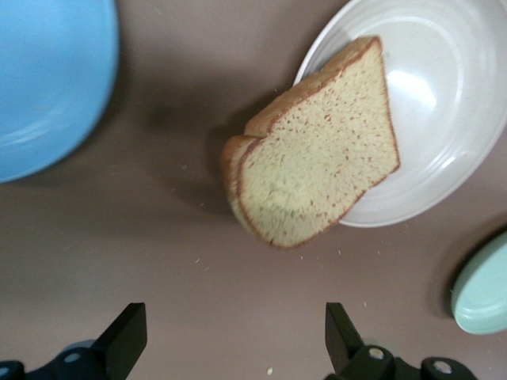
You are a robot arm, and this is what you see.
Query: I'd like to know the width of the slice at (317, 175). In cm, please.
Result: roughly 13.7 cm
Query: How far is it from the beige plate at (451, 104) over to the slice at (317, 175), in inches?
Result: My estimate is 5.5 in.
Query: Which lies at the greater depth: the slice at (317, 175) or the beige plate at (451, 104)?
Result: My answer is the beige plate.
